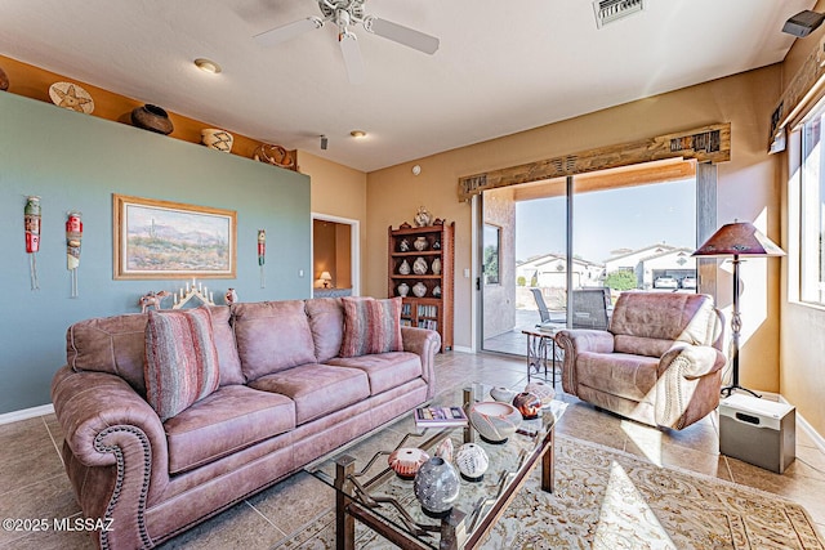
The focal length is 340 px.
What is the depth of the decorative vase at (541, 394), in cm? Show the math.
Edge pixels: (530, 382), (552, 400)
Physical size ≈ 16.5 cm
Apparent size = √((552 − 530)² + (400 − 382)²) = 28 px
Depth = focal length × physical size ÷ apparent size = 340 × 16.5 ÷ 28 = 200.4 cm
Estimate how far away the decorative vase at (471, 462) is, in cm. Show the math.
Edge pixels: (471, 442), (471, 481)
Physical size ≈ 15.1 cm
Apparent size = 481 − 442 = 39 px
Depth = focal length × physical size ÷ apparent size = 340 × 15.1 ÷ 39 = 131.6 cm
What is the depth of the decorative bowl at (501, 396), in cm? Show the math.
Edge pixels: (489, 392), (515, 396)
Physical size ≈ 15.1 cm
Apparent size = √((515 − 489)² + (396 − 392)²) = 26 px
Depth = focal length × physical size ÷ apparent size = 340 × 15.1 ÷ 26 = 197.5 cm
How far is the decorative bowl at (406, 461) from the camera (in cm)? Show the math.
Edge pixels: (388, 458), (429, 458)
Physical size ≈ 16.0 cm
Apparent size = 429 − 388 = 41 px
Depth = focal length × physical size ÷ apparent size = 340 × 16.0 ÷ 41 = 132.7 cm
